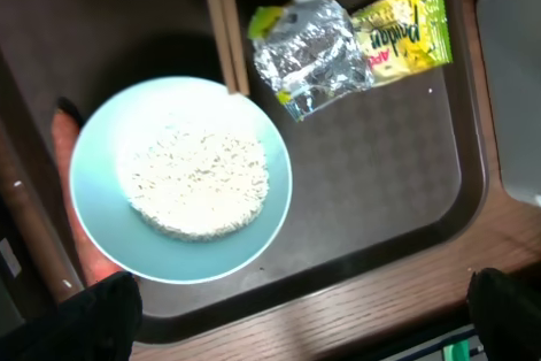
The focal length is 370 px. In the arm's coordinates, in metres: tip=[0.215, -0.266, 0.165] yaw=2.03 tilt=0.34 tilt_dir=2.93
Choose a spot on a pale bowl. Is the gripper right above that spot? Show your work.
Pale bowl: pixel (180, 175)
Going straight down, the gripper lands at: (249, 164)
Error right in the image: about -0.043 m
Error up in the image: about -0.006 m
Image right, in the arm's axes = (cos(yaw), sin(yaw)) = (cos(2.03), sin(2.03)) = (-0.443, 0.896)
Image up, in the arm's axes = (-sin(yaw), cos(yaw)) = (-0.896, -0.443)
Move = error right * image right + error up * image up = -0.043 * (-0.443, 0.896) + (-0.006) * (-0.896, -0.443) = (0.024, -0.036) m
Goal = tip + move = (0.215, -0.266) + (0.024, -0.036) = (0.239, -0.302) m
Length of the move = sqrt(0.024^2 + (-0.036)^2) = 0.043 m
Lined up (within 0.02 m)? 0.043 >= 0.02, so no
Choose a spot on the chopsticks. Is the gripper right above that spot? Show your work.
Chopsticks: pixel (219, 20)
Going straight down, the gripper lands at: (249, 164)
Error right in the image: about -0.016 m
Error up in the image: about 0.082 m
Image right, in the arm's axes = (cos(yaw), sin(yaw)) = (cos(2.03), sin(2.03)) = (-0.443, 0.896)
Image up, in the arm's axes = (-sin(yaw), cos(yaw)) = (-0.896, -0.443)
Move = error right * image right + error up * image up = -0.016 * (-0.443, 0.896) + 0.082 * (-0.896, -0.443) = (-0.066, -0.051) m
Goal = tip + move = (0.215, -0.266) + (-0.066, -0.051) = (0.149, -0.317) m
Length of the move = sqrt((-0.066)^2 + (-0.051)^2) = 0.083 m
Lined up (within 0.02 m)? 0.083 >= 0.02, so no
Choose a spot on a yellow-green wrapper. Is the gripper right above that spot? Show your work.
Yellow-green wrapper: pixel (406, 35)
Going straight down, the gripper lands at: (249, 164)
Error right in the image: about 0.108 m
Error up in the image: about 0.086 m
Image right, in the arm's axes = (cos(yaw), sin(yaw)) = (cos(2.03), sin(2.03)) = (-0.443, 0.896)
Image up, in the arm's axes = (-sin(yaw), cos(yaw)) = (-0.896, -0.443)
Move = error right * image right + error up * image up = 0.108 * (-0.443, 0.896) + 0.086 * (-0.896, -0.443) = (-0.125, 0.059) m
Goal = tip + move = (0.215, -0.266) + (-0.125, 0.059) = (0.090, -0.207) m
Length of the move = sqrt((-0.125)^2 + 0.059^2) = 0.138 m
Lined up (within 0.02 m)? 0.138 >= 0.02, so no
